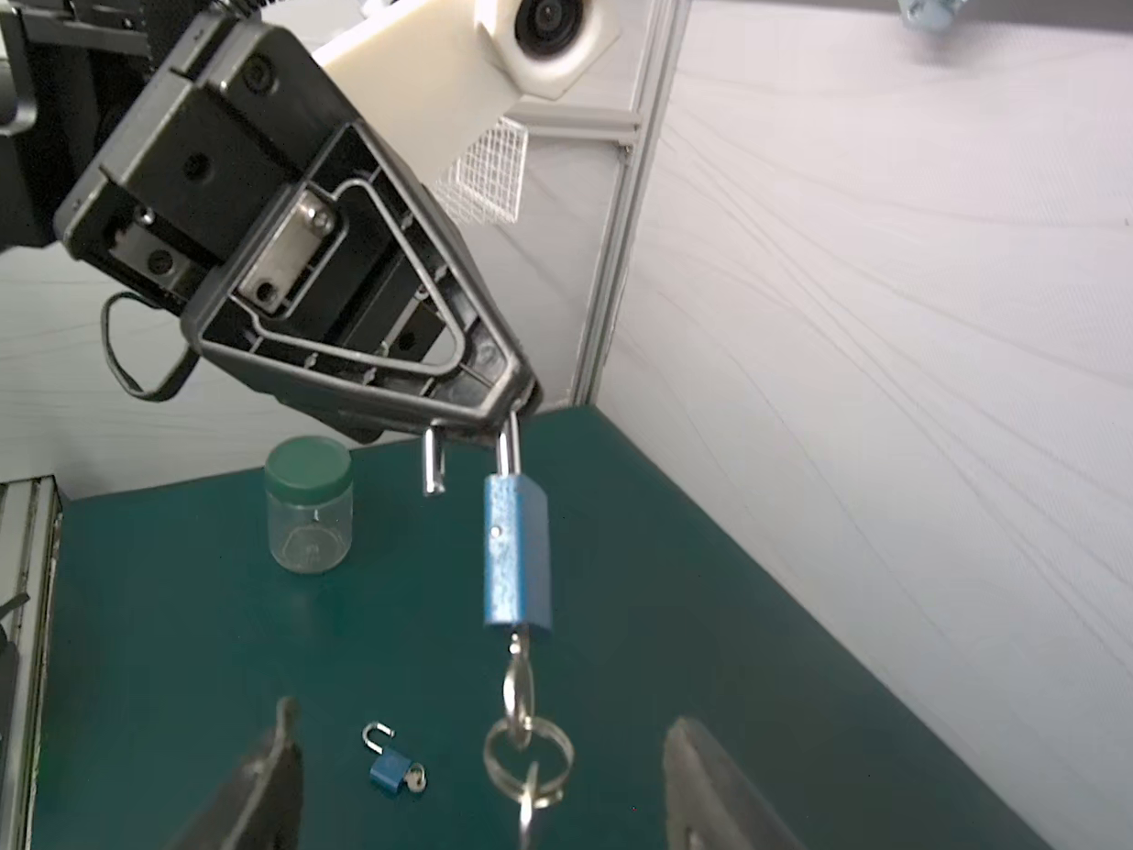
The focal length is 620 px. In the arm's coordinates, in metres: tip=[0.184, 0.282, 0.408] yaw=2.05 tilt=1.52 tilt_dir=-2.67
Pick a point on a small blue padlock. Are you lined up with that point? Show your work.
Small blue padlock: at (514, 555)
Where the gripper would land, going straight down: below the image
Offset right in the image ~ 0.003 m
Offset up in the image ~ 0.022 m
Image right, in the arm's axes = (cos(yaw), sin(yaw)) = (cos(2.05), sin(2.05)) = (-0.461, 0.887)
Image up, in the arm's axes = (-sin(yaw), cos(yaw)) = (-0.887, -0.461)
Move = offset right * image right + offset up * image up = 0.003 * (-0.461, 0.887) + 0.022 * (-0.887, -0.461) = (-0.021, -0.007) m
Target = tip + move = (0.184, 0.282) + (-0.021, -0.007) = (0.163, 0.275) m
Length of the move = sqrt((-0.021)**2 + (-0.007)**2) = 0.022 m
Lined up (within 0.02 m)? 0.022 >= 0.02, so no
